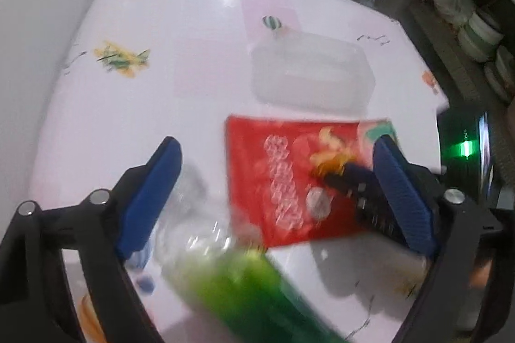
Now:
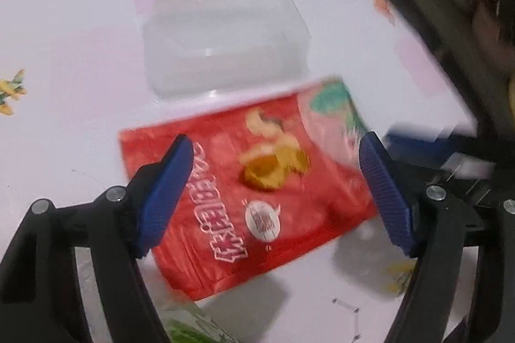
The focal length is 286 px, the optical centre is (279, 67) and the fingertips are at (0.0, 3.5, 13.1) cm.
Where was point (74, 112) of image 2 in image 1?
[192, 92]
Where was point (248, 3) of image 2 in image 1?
[330, 53]
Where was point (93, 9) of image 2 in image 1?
[214, 25]
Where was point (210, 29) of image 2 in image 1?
[302, 64]
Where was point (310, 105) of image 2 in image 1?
[366, 134]
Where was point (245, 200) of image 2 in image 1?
[309, 185]
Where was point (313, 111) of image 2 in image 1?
[367, 138]
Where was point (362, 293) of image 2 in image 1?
[378, 286]
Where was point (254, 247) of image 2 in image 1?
[309, 220]
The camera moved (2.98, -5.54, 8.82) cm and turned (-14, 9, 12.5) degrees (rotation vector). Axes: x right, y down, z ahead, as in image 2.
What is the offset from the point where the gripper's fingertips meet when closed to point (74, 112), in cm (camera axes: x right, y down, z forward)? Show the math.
In image 1: (192, 92)
Lens distortion: too large to triangulate
Estimated depth ≈ 18.5 cm
Right of the camera ≈ -16.6 cm
Down from the camera ≈ 3.7 cm
From the fingertips = (right, down, depth) - fingertips = (-16.6, 3.7, 18.5) - (0.0, 3.5, 13.1) = (-16.6, 0.2, 5.4) cm
Would closing now pinch that exact spot? no
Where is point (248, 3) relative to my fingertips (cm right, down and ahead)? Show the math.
In image 1: (330, 53)
Lens distortion: too large to triangulate
Estimated depth ≈ 31.8 cm
Right of the camera ≈ -3.5 cm
Down from the camera ≈ -7.3 cm
From the fingertips = (right, down, depth) - fingertips = (-3.5, -7.3, 31.8) - (0.0, 3.5, 13.1) = (-3.5, -10.8, 18.7) cm
Would closing now pinch that exact spot? no
